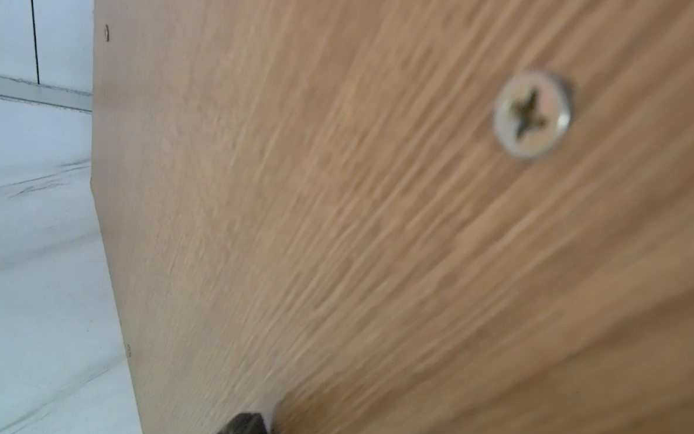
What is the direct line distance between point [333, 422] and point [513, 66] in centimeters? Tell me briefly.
The distance from point [333, 422] to point [513, 66] is 7.2 centimetres.

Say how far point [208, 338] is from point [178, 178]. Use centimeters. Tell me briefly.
Point [178, 178] lies at a distance from point [208, 338] of about 5.1 centimetres.

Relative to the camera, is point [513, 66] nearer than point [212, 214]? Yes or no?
Yes.

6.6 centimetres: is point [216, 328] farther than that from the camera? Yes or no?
Yes.

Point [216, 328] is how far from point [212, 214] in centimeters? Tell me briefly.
Measured in 3D, the distance from point [212, 214] to point [216, 328] is 3.4 centimetres.

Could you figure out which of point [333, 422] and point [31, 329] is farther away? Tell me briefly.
Checking point [333, 422] against point [31, 329], the farther from the camera turns out to be point [31, 329].

